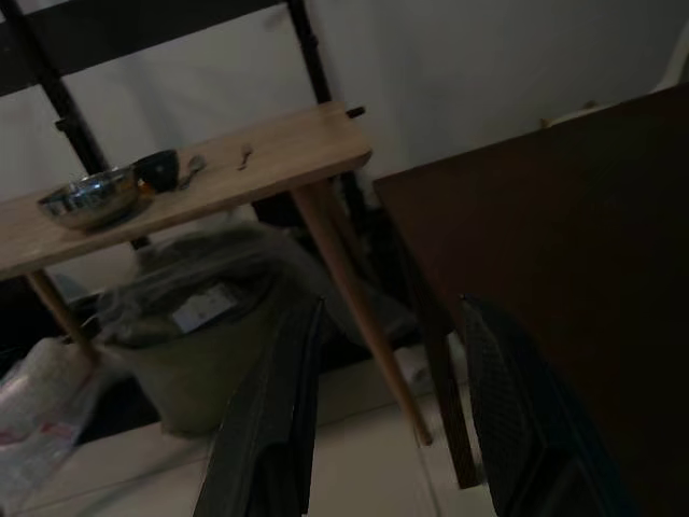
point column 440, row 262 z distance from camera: 0.382 metres
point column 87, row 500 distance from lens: 1.066 metres
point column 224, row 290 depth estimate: 0.968 metres
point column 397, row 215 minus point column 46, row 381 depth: -0.727 metres
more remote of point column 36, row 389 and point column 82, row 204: point column 36, row 389
